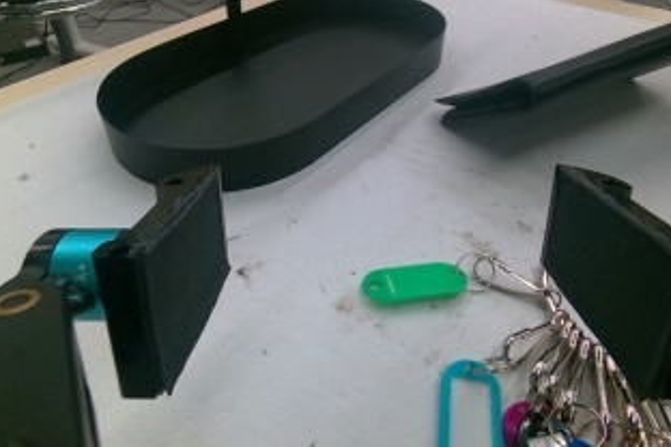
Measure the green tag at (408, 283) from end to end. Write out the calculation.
Physical span: about 4.6 cm
Edges: (364, 289), (465, 277)
Apparent span = sqrt((465 - 364)^2 + (289 - 277)^2) = 102 px
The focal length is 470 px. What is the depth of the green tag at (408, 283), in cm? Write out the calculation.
Distance = focal length * physical span / apparent span = 470 * 4.6 / 102 = 21.2 cm
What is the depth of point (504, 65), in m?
0.394
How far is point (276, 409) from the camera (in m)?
0.171
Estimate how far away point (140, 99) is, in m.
0.334
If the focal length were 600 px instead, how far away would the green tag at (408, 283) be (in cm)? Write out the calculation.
Distance = focal length * physical span / apparent span = 600 * 4.6 / 102 = 27.1 cm
